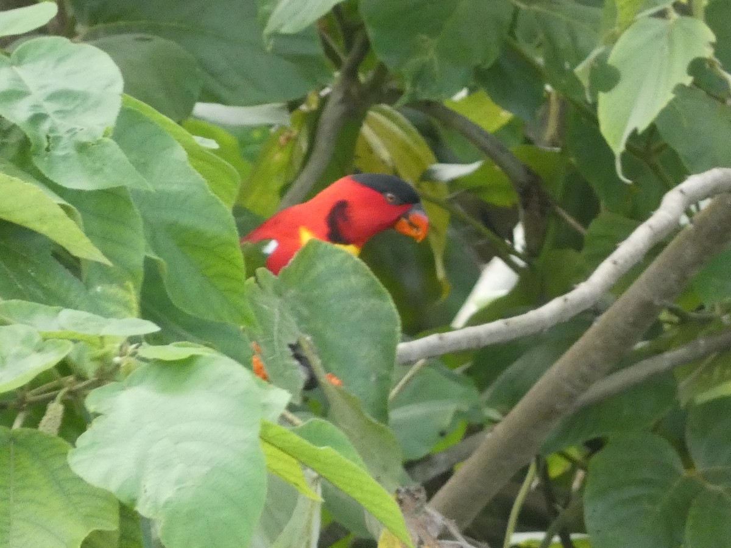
The picture puts the parrot at (339, 229) at a depth of 91.6 centimetres.
